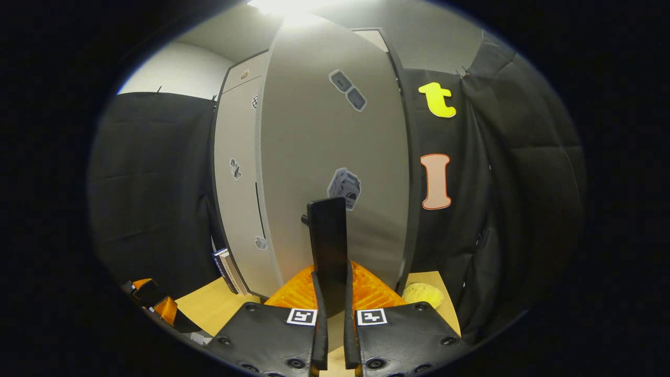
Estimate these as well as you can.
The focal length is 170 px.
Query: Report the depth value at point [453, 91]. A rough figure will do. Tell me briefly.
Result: The distance from the camera to point [453, 91] is 60 centimeters.
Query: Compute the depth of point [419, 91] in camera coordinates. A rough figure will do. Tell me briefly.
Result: Point [419, 91] has a depth from the camera of 67 centimeters.
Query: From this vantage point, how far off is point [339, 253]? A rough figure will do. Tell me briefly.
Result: Measured from the camera, point [339, 253] is 12 centimeters away.
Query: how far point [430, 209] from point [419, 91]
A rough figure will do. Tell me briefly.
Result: Measured point to point, point [430, 209] and point [419, 91] are 71 centimeters apart.
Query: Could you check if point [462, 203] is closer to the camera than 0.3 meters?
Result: No
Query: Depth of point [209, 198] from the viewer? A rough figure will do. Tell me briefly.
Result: From the viewpoint of this photo, point [209, 198] is 90 centimeters away.
